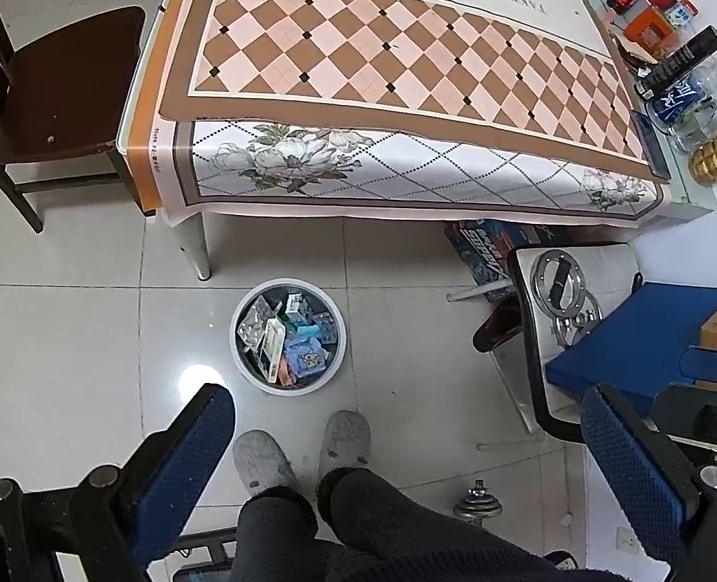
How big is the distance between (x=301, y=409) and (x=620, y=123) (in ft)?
3.38

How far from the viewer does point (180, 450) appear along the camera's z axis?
0.09 meters

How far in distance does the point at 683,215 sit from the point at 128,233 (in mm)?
1450

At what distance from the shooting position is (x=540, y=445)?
1273 millimetres

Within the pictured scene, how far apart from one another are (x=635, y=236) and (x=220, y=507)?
136.3 centimetres

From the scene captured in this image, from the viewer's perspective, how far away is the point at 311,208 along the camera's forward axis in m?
0.59

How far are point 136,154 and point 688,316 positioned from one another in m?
1.02

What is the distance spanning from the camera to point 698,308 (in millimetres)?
697

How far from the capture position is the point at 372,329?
1219 millimetres

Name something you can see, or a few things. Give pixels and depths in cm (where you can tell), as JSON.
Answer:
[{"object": "pale tiled floor", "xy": [57, 318], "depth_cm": 98.0}, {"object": "white seat", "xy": [609, 266], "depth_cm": 94.4}, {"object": "dark wooden chair", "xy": [21, 70]}, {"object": "white trash bin", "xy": [290, 341], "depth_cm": 89.9}, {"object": "blue box", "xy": [636, 341], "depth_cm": 73.3}, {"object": "table", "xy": [388, 70], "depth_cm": 53.7}]

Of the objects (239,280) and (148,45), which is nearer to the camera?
(148,45)

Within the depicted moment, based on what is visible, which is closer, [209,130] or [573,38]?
[209,130]

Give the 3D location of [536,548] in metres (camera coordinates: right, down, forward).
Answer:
(0.587, 0.913, 1.182)

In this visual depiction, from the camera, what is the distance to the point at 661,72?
2.110ft

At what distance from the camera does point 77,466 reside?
2.976 feet

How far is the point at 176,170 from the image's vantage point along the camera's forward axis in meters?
0.46

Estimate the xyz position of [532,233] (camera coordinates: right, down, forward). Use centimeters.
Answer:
(46.2, -15.2, 105.7)

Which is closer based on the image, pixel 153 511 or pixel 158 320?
pixel 153 511
